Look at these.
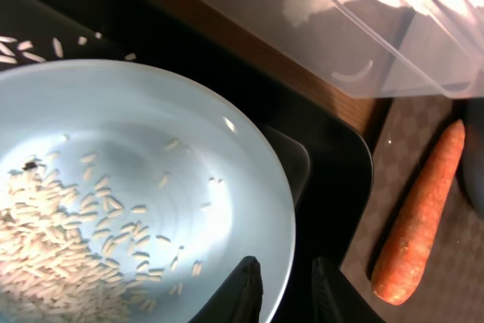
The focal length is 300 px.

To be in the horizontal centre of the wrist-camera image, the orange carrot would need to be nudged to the left.
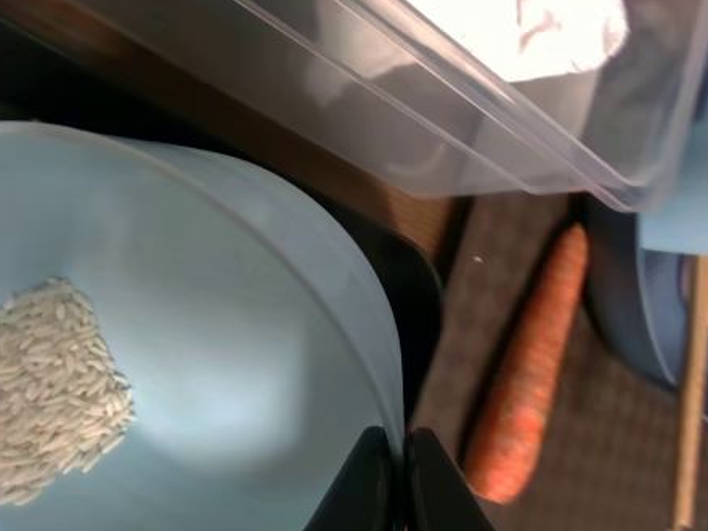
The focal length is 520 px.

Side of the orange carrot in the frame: right.
